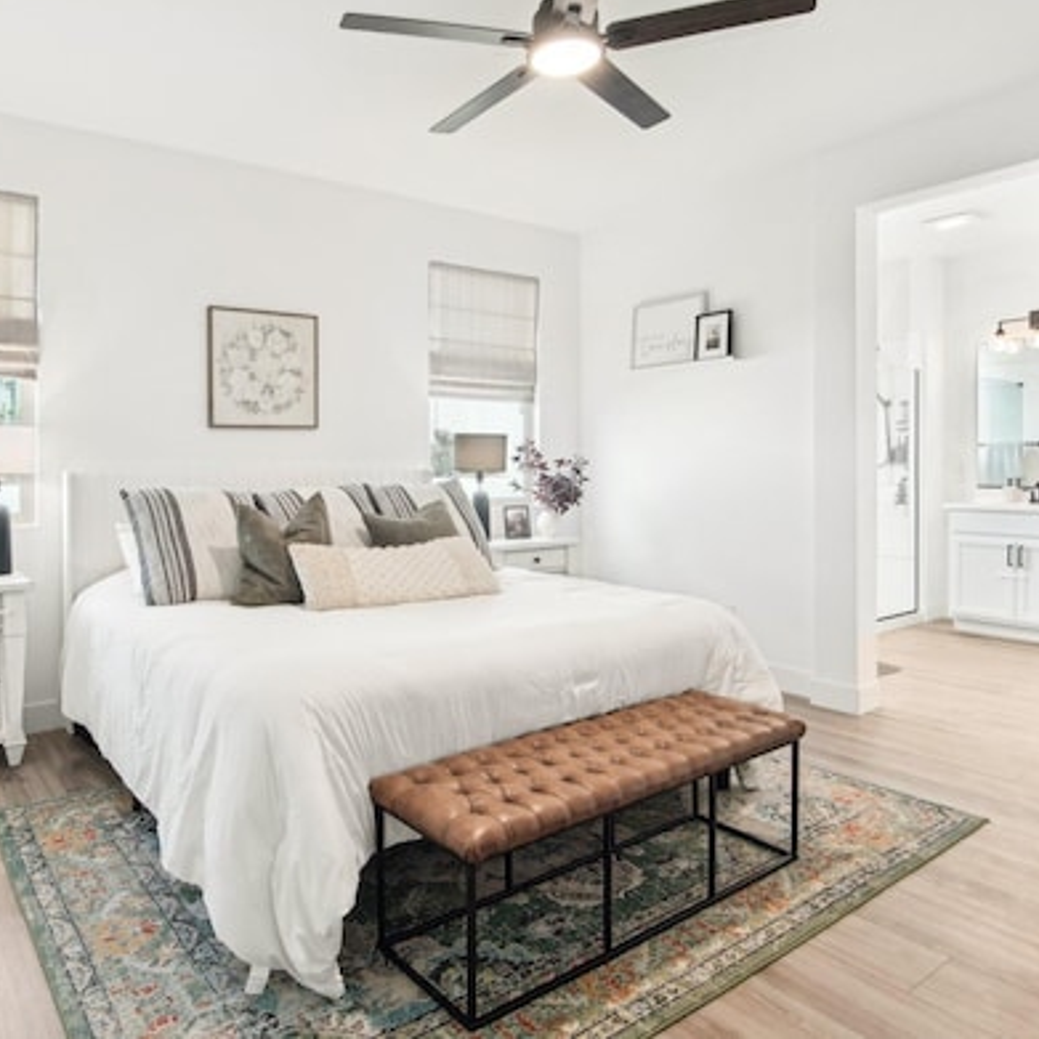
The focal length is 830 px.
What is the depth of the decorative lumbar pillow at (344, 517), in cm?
362.7
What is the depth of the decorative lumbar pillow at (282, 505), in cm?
372.7
